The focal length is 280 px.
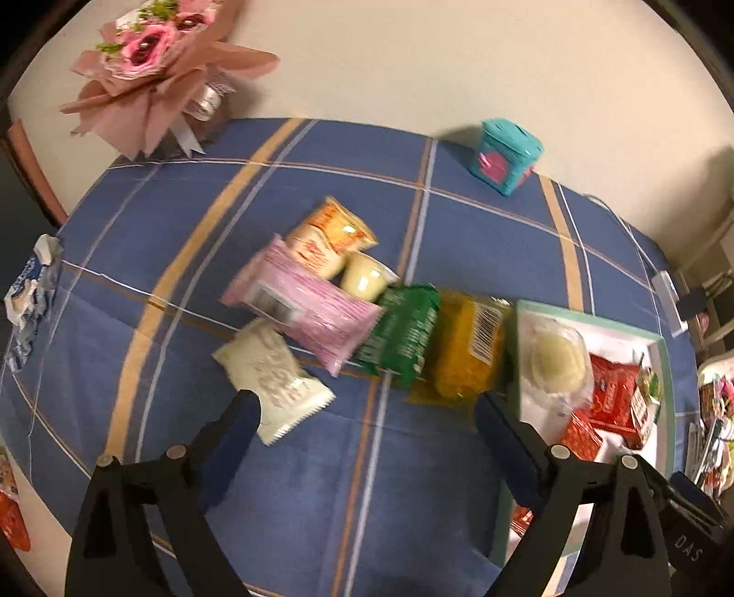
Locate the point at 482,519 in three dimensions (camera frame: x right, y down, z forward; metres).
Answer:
(0.093, 0.164, 0.168)

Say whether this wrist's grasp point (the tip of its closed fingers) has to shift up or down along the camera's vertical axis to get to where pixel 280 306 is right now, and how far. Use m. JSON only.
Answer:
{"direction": "up", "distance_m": 0.041}

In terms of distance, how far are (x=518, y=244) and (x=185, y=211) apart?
1.338ft

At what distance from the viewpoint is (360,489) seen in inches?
7.00

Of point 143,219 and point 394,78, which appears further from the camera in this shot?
point 394,78

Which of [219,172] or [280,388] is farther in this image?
[219,172]

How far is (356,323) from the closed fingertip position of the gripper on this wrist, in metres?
0.08

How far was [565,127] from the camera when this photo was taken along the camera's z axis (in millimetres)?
289

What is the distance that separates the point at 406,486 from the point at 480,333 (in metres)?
0.13

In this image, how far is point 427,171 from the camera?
1.103 ft

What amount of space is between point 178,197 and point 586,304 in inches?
21.29

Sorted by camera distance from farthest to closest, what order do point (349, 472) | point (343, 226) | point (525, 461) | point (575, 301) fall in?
1. point (575, 301)
2. point (343, 226)
3. point (349, 472)
4. point (525, 461)

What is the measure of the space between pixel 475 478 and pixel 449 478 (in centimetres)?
2.2

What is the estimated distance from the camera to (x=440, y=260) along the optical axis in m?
0.27

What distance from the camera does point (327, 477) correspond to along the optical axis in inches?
7.09

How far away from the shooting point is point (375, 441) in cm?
19.5

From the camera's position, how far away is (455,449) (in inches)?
7.67

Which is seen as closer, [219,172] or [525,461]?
[525,461]

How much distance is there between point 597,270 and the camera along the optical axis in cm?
29.2

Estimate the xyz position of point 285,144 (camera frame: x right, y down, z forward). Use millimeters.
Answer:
(-119, -250, 348)

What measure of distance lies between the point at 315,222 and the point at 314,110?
1.002ft

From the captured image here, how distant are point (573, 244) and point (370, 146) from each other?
0.32 metres

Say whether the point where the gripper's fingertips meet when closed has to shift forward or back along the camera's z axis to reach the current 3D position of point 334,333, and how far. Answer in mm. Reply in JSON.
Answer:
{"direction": "forward", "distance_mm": 65}

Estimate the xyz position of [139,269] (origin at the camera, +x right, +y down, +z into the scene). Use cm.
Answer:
(-25.9, -5.3, 24.2)

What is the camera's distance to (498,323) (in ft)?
0.67

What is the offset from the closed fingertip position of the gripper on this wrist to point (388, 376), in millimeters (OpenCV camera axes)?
(18, 13, 87)

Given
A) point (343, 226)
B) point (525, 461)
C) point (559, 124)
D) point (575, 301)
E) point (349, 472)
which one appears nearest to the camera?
point (525, 461)
